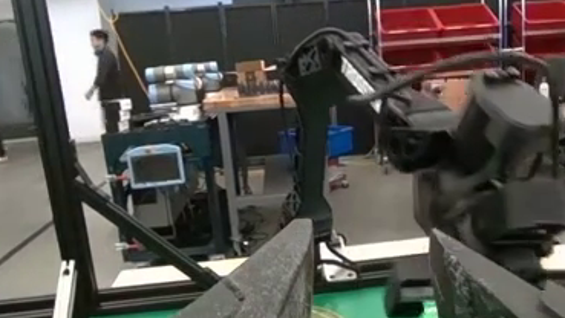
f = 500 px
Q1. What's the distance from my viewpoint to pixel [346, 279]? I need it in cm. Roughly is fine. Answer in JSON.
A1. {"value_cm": 80}

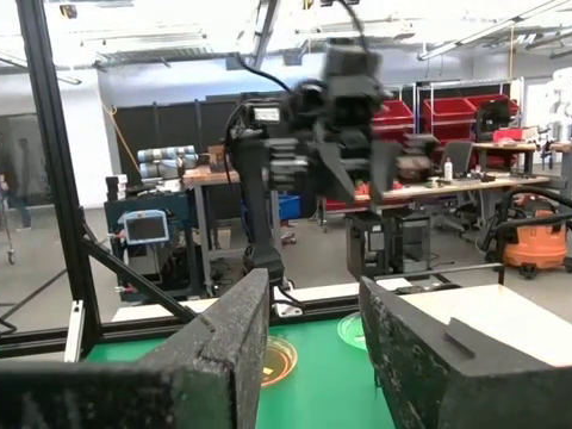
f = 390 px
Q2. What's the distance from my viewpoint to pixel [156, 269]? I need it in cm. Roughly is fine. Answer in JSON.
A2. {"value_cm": 277}

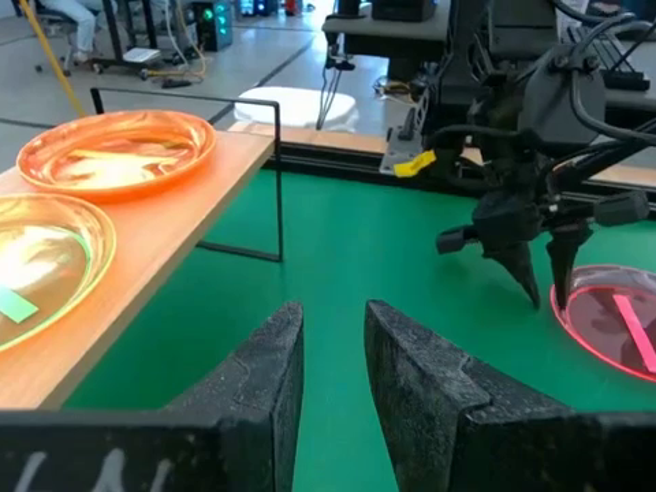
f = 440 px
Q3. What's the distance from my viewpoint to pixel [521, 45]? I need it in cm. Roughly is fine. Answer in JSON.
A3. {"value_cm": 40}

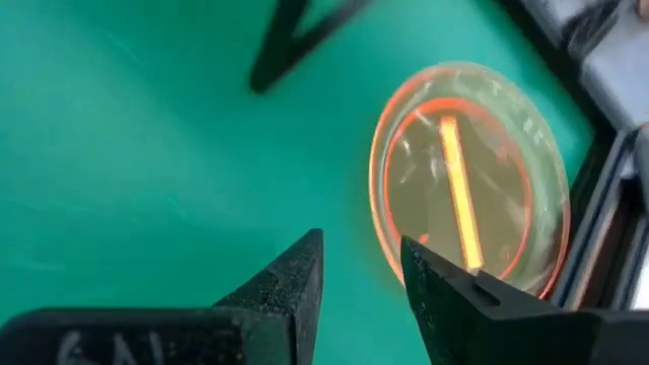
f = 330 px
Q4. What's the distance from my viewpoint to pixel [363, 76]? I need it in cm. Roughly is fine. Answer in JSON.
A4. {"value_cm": 19}

